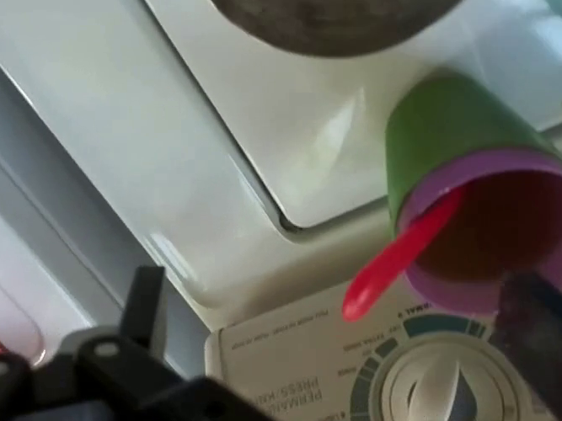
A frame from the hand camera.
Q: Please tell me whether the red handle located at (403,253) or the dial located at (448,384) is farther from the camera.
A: The dial.
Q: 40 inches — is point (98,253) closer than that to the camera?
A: Yes.
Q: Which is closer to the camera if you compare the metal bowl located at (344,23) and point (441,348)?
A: The metal bowl located at (344,23).
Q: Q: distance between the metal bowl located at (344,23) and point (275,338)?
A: About 7.5 inches.
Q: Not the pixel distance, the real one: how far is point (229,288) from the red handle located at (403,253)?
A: About 7.5 inches.
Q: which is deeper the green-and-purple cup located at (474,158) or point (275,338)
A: Point (275,338).
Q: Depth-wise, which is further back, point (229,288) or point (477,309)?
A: Point (229,288).
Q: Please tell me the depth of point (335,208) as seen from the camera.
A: About 14.5 inches.
